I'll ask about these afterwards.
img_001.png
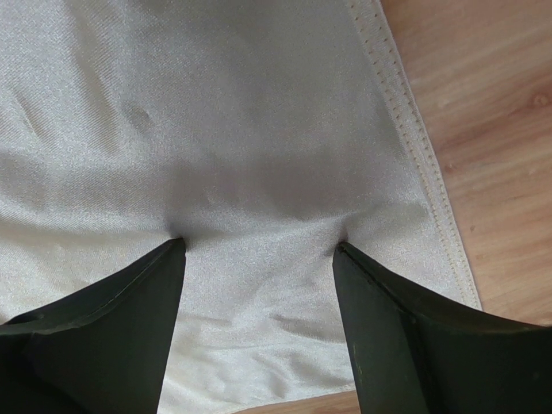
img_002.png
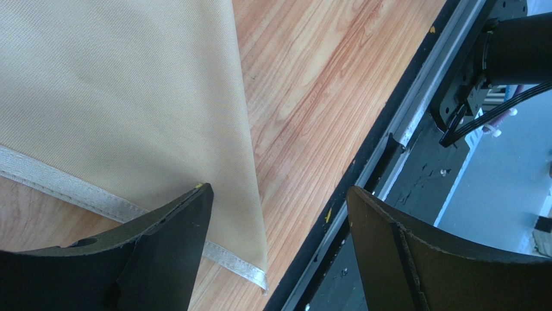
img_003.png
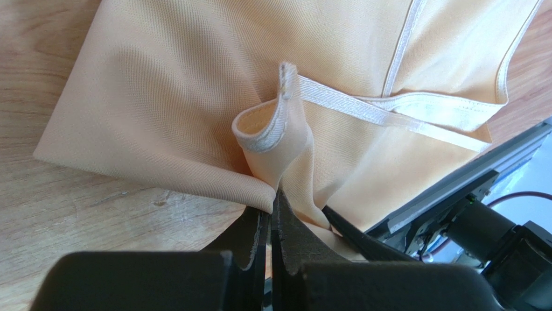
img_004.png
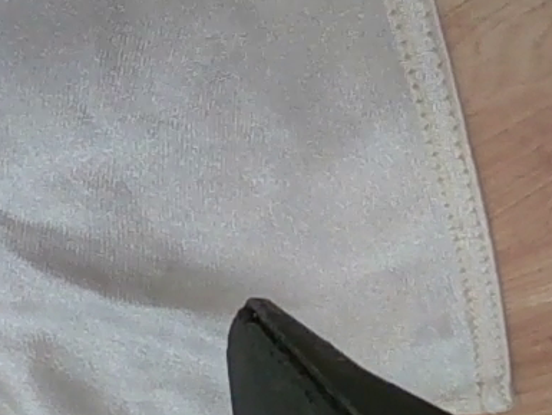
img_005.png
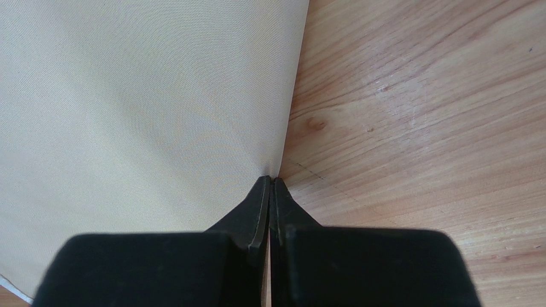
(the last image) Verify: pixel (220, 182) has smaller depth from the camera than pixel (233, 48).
No.
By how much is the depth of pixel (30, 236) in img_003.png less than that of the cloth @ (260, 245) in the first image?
5.1 centimeters.
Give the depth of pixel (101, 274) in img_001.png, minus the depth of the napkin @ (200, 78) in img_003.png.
6.0 centimeters.
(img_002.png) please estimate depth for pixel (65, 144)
~11.6 centimeters.
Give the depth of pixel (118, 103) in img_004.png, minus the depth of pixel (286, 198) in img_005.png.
5.8 centimeters.
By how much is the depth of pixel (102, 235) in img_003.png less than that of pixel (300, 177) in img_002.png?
7.5 centimeters.
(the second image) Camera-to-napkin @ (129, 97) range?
~12.6 centimeters.
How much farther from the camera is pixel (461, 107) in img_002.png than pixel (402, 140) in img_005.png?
14.5 centimeters.
